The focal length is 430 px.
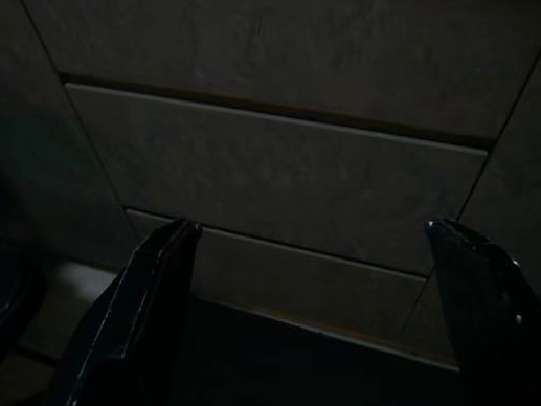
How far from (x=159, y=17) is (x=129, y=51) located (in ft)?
0.199

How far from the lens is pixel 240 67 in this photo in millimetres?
385

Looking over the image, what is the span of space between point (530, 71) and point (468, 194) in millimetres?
144

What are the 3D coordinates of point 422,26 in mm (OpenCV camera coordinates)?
(113, -131, 306)

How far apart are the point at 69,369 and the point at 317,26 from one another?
1.054 ft

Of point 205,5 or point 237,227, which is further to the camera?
point 237,227

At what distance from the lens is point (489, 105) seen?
0.341 m

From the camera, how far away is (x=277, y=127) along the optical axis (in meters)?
0.430

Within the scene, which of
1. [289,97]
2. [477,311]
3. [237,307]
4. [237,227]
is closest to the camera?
[477,311]

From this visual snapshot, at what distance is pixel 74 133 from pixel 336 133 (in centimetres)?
34.3

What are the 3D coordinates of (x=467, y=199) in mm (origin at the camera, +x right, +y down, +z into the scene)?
(204, -4, 434)

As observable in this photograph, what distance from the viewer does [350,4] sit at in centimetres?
30.9

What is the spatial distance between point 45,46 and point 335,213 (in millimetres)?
367

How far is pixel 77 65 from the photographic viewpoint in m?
0.448

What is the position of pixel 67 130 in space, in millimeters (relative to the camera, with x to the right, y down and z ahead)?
(-259, -93, 545)

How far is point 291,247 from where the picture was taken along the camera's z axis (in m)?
0.607

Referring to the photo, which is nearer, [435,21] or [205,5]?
[435,21]

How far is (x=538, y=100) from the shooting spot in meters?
0.325

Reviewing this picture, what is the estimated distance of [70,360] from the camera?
6.5 centimetres

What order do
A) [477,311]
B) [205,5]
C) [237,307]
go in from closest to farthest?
1. [477,311]
2. [205,5]
3. [237,307]

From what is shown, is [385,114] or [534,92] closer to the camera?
[534,92]

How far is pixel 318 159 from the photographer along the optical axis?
449mm

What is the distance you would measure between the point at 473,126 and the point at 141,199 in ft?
1.498
